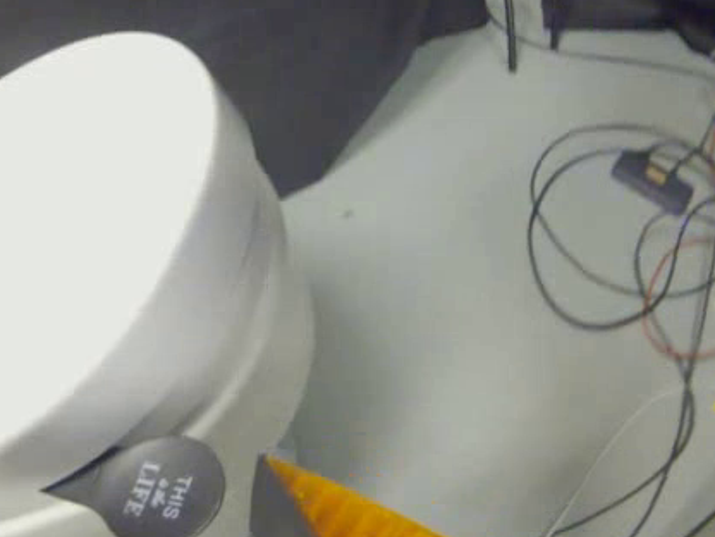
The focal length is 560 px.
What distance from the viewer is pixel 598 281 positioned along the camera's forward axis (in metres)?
0.630

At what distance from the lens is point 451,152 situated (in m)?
0.815

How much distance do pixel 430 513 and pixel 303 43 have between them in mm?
627

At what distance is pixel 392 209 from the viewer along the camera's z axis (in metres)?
0.764

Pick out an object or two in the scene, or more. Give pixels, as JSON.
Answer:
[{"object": "round grey handle", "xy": [157, 489]}]

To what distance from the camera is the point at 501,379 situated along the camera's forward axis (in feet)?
1.849

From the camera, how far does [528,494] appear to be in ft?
1.567

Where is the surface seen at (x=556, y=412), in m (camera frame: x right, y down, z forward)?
(0.213, 0.156, 0.532)

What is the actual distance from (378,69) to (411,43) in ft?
0.332

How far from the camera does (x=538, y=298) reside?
624 mm

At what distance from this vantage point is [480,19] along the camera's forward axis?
0.982 metres

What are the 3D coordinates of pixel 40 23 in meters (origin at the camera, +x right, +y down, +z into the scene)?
(-0.308, -0.307, 0.475)

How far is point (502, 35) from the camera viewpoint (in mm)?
1016

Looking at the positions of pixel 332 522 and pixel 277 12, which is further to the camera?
pixel 277 12

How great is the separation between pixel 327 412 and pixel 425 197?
35.8 cm

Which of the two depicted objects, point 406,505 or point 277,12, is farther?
point 277,12

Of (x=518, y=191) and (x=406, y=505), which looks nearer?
(x=406, y=505)

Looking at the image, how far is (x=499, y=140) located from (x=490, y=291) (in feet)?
0.991
